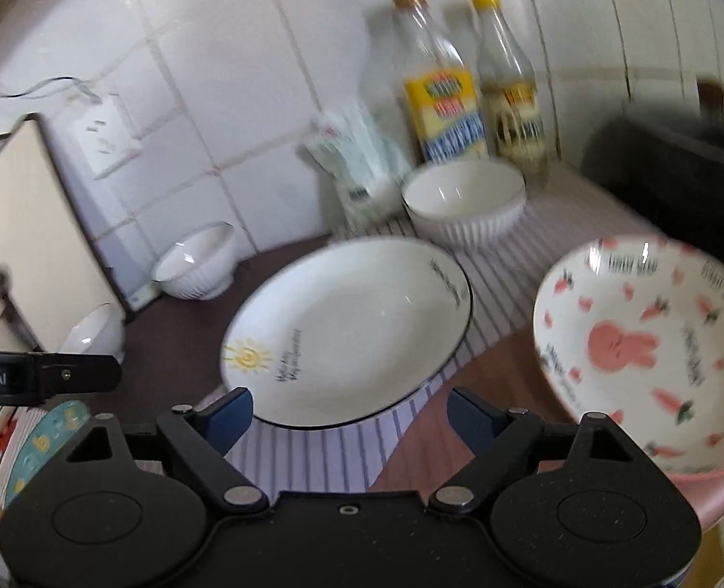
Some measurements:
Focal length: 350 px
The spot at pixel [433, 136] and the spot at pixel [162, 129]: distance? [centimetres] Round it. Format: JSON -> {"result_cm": 32}
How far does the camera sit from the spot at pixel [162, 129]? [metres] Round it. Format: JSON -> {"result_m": 0.35}
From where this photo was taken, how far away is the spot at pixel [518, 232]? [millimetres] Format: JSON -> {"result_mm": 328}
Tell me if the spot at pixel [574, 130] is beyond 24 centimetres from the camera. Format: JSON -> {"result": true}
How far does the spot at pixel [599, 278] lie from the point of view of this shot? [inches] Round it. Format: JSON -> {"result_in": 9}
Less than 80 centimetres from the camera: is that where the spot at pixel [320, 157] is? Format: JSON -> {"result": true}
